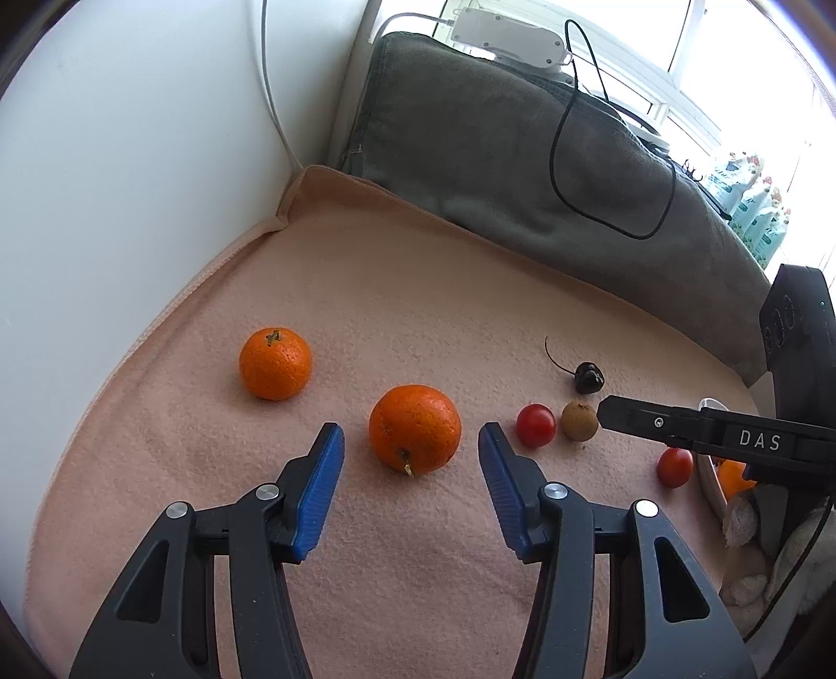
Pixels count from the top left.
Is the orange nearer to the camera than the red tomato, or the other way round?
the orange

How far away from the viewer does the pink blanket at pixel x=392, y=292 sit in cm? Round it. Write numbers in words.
twenty-three centimetres

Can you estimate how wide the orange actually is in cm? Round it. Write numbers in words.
four centimetres

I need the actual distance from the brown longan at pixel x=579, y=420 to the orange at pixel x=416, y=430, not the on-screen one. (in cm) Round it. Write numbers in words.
twelve centimetres

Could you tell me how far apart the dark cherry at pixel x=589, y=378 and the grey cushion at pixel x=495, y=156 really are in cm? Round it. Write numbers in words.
twenty-two centimetres

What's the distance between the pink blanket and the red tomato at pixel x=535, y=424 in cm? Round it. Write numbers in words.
thirteen centimetres

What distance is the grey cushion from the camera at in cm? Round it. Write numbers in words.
twenty-seven centimetres

